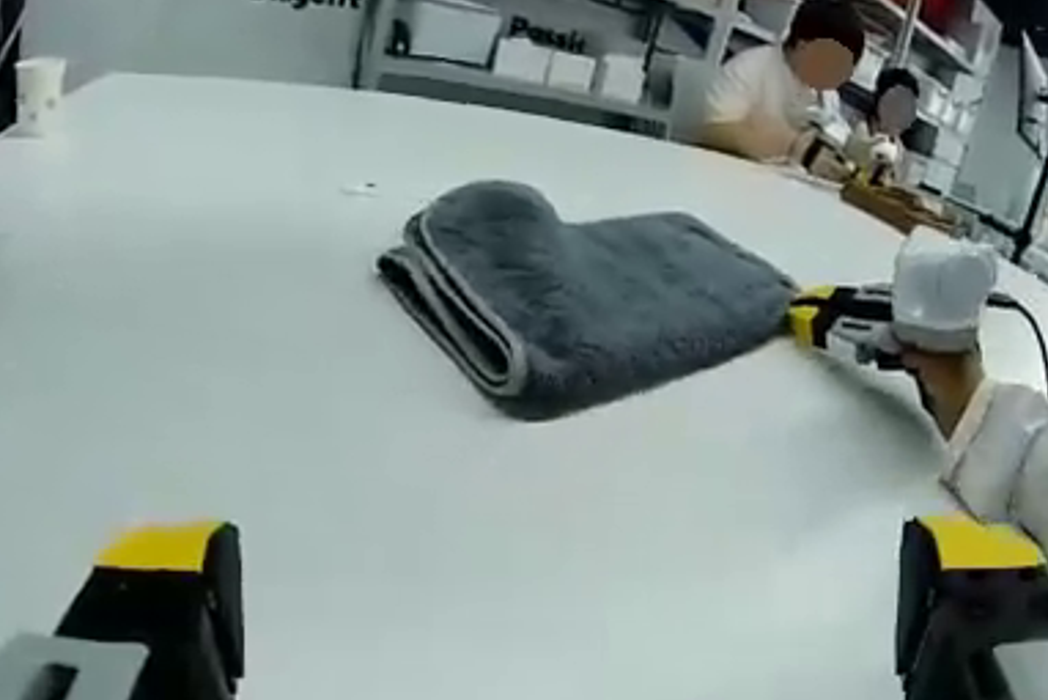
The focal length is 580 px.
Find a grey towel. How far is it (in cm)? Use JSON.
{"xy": [563, 317], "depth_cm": 33.2}
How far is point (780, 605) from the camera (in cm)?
20.7
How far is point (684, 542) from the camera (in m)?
0.233
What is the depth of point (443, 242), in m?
0.371
